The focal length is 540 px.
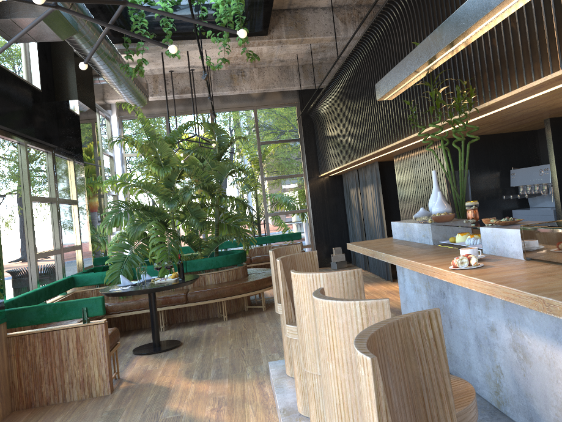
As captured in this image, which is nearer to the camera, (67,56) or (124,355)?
(124,355)

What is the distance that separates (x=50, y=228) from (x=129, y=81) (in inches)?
95.2

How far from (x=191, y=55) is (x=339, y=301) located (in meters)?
9.15

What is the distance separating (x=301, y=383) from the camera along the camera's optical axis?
3.43 metres

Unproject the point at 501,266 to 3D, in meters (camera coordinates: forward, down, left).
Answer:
(2.47, 0.26, -1.03)

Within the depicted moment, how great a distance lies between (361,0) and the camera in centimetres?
805

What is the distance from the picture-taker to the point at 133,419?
4.28m

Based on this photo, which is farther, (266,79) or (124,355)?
(266,79)

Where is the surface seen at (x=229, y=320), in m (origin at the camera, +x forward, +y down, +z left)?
(7.62, 1.48, 0.69)

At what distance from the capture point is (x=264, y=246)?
12.2 meters

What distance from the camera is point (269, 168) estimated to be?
1238 cm

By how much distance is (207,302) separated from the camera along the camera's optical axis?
7462 millimetres

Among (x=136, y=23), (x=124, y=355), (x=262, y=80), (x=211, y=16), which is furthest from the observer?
(x=262, y=80)

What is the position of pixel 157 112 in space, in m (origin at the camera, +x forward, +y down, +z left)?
(12.08, -2.15, 2.68)

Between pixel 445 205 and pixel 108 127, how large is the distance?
9.35 m

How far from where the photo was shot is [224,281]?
26.3 feet

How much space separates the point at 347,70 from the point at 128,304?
4.55 meters

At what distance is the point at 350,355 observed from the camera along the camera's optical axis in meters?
1.79

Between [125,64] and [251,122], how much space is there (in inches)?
203

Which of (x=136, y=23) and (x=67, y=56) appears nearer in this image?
(x=136, y=23)

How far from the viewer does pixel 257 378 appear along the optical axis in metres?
4.85

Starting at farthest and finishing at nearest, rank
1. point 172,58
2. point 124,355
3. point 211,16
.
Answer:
point 172,58 > point 211,16 > point 124,355

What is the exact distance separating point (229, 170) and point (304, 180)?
4160mm
